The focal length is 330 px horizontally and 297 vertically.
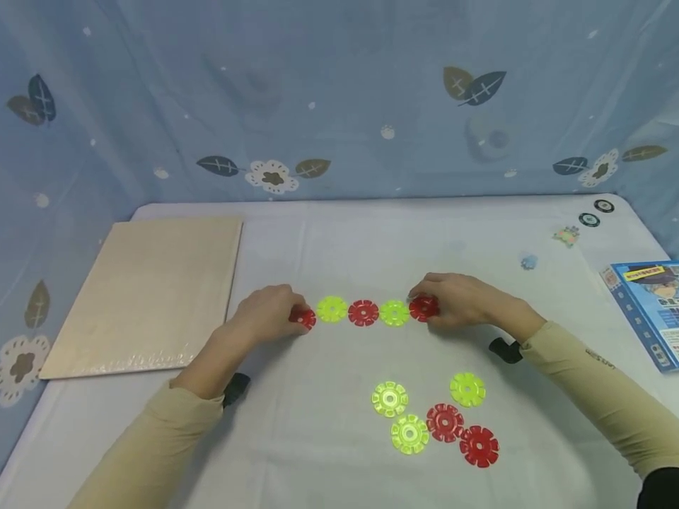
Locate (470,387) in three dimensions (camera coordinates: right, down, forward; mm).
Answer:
(179, 204, 436)

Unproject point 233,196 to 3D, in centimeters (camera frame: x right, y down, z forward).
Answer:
(-20.6, -12.6, 67.9)

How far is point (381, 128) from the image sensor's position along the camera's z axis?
503mm

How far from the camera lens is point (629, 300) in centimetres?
47.5

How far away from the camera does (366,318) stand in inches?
20.19

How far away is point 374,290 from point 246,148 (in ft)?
1.106

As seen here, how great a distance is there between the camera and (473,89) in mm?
443

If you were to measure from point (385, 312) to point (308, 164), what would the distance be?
30.8cm

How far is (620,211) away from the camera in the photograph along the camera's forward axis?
0.609m

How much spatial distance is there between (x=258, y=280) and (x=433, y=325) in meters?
0.296

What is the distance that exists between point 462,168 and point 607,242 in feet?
1.037

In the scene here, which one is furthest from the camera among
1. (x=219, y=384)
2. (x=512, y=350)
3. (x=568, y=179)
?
(x=568, y=179)

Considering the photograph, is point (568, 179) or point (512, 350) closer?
point (512, 350)

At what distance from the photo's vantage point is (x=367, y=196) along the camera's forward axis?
0.654 metres

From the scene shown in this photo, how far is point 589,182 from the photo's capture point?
1.942ft

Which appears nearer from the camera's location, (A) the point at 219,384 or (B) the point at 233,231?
(A) the point at 219,384

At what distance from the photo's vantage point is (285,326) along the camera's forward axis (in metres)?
0.443

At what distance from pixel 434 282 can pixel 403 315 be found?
0.299ft

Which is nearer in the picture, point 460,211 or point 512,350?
point 512,350

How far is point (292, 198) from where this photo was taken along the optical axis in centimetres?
66.5

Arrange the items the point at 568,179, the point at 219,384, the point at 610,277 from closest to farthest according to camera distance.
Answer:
the point at 219,384
the point at 610,277
the point at 568,179

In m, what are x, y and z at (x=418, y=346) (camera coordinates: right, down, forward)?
(0.117, 0.151, 0.478)

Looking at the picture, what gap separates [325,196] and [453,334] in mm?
366
